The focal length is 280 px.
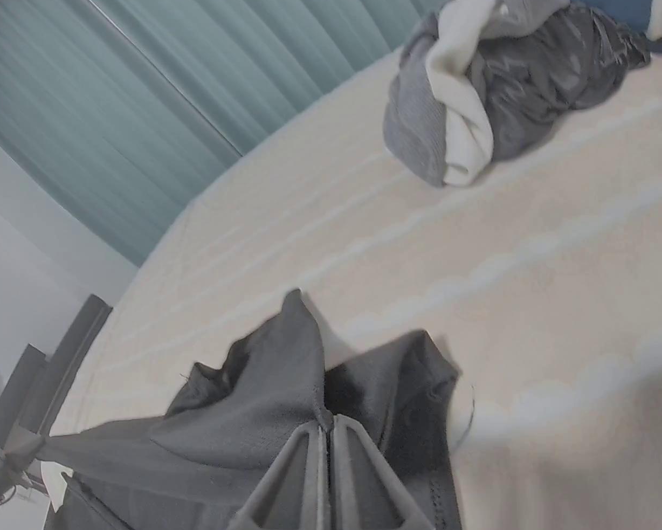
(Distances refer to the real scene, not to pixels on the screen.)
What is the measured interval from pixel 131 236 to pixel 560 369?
2.628m

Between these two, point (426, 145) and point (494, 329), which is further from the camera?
point (426, 145)

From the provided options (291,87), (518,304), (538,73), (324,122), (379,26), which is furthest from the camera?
(291,87)

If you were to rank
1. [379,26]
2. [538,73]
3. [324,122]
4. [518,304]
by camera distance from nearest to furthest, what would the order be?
[518,304], [538,73], [324,122], [379,26]

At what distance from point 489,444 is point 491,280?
0.086m

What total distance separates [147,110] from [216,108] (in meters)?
0.448

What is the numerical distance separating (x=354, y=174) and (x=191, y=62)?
147.8 centimetres

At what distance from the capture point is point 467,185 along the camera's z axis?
20.5 centimetres

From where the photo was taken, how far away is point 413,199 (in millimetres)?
236

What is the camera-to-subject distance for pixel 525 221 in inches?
6.02

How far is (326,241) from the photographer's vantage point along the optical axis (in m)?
0.276

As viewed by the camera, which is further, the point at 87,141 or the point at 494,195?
the point at 87,141

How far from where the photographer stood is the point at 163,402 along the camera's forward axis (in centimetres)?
26.9

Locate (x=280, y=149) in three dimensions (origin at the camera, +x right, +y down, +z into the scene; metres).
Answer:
(-0.146, -0.337, 0.776)

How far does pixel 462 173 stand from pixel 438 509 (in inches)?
8.33

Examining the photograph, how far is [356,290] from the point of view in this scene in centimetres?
20.5

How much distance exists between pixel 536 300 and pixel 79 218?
287.1 cm

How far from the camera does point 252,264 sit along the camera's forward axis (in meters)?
0.349

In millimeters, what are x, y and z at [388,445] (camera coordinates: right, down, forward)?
(26, 79, 108)

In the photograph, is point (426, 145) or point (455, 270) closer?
point (455, 270)

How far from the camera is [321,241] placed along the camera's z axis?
0.925 feet

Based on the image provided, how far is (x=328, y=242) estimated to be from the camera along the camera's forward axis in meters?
0.271

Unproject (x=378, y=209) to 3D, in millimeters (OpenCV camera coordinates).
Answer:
(45, -52, 258)
